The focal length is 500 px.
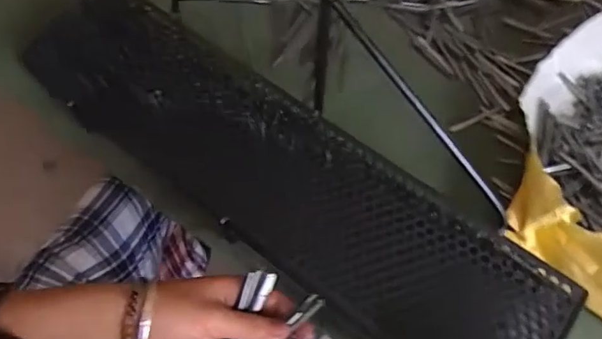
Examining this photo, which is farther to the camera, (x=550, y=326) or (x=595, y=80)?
(x=595, y=80)

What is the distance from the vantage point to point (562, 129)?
556mm

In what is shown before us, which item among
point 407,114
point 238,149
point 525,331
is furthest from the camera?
point 407,114

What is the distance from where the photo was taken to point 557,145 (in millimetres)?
540

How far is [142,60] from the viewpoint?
0.551 metres

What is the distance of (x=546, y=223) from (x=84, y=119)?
506mm

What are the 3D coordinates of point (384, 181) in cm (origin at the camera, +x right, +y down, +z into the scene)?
(7.9, 1.2, 46.6)

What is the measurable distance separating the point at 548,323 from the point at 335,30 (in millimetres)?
434

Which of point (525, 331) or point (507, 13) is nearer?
point (525, 331)

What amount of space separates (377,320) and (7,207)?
1.213m

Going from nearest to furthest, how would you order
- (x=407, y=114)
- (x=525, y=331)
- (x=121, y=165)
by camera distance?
(x=525, y=331)
(x=121, y=165)
(x=407, y=114)

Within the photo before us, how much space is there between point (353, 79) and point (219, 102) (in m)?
0.185

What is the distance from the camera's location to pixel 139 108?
532 millimetres

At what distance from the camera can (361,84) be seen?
2.045 feet

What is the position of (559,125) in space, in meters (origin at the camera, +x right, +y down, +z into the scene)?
(0.290, -0.049, 0.557)

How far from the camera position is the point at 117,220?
24.50 inches

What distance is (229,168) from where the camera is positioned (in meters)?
0.508

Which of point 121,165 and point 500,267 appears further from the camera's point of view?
point 121,165

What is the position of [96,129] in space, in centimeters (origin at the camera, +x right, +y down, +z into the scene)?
(-23.1, -4.4, 57.3)

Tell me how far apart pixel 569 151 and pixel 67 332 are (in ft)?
1.667

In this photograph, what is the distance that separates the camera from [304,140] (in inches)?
19.43

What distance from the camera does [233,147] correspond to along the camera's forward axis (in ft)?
1.679

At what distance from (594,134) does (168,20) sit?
49.4 centimetres
